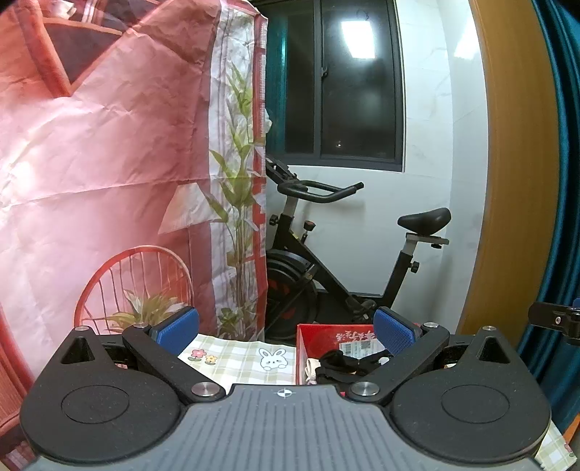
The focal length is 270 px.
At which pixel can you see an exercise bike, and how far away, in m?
(324, 275), 1.290 m

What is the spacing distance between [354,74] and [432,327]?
1696 mm

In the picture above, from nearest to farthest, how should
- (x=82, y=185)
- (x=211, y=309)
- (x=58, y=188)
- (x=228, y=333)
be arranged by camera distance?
(x=58, y=188) → (x=82, y=185) → (x=211, y=309) → (x=228, y=333)

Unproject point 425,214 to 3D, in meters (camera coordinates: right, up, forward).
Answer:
(0.587, 0.130, 1.031)

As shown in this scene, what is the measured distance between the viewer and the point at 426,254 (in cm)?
136.0

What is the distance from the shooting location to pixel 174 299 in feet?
2.301

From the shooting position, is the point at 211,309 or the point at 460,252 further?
the point at 460,252

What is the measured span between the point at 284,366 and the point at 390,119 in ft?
4.592

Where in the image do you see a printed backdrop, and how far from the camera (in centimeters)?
(108, 163), 44.5 centimeters

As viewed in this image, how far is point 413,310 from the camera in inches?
57.36

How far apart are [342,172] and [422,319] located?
989 mm

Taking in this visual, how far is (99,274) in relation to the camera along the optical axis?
458mm

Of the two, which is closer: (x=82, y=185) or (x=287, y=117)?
(x=82, y=185)

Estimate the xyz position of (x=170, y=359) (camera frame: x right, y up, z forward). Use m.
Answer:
(-0.035, -0.035, 0.072)

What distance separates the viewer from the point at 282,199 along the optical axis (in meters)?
1.385

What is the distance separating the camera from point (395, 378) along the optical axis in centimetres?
6.4

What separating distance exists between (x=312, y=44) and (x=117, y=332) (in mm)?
1838

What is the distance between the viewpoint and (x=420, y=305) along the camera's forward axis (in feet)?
4.703

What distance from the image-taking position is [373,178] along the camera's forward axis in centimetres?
137.1
